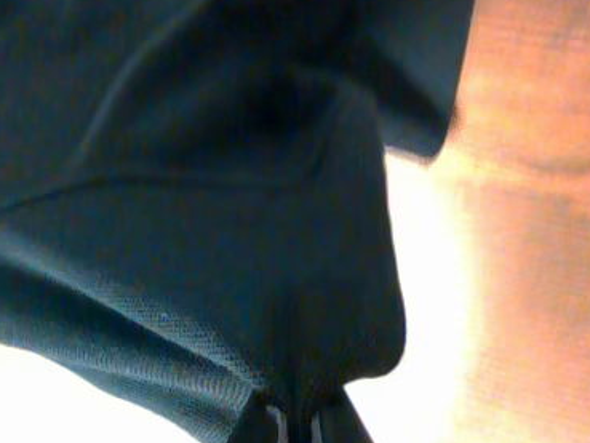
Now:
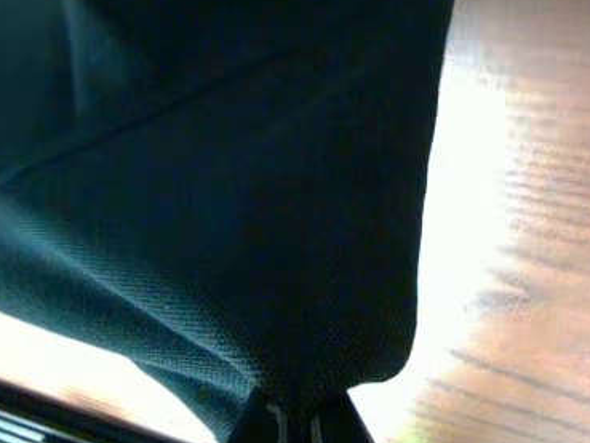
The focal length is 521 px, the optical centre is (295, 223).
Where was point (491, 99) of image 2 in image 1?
[417, 326]
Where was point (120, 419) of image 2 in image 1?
out of view
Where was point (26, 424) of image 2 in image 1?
out of view
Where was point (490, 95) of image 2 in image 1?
[417, 323]
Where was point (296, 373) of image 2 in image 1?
on the gripper
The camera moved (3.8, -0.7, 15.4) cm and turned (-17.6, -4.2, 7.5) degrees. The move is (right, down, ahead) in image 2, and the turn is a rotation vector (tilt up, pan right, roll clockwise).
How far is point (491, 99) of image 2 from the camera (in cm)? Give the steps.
Same point in image 1: (417, 326)
Lens distortion: small
Without the rotation = (417, 326) rotated by (17.6, 4.2, -7.5) degrees = (459, 146)
Shift in y = 146 - 99 = 47 px
Pixels from centre = 146 - 223 = -77 px
Depth = (focal length * move down - pixels from centre * move ahead) / shift = (521 * (-0.7) - (-77) * 15.4) / 47 = (-364.7 - (-1185.8)) / 47 = 821.1 / 47 = 17.5 cm
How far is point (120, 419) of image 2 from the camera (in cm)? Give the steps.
Same point in image 1: out of view, so can't triangulate
Depth: about 38.7 cm
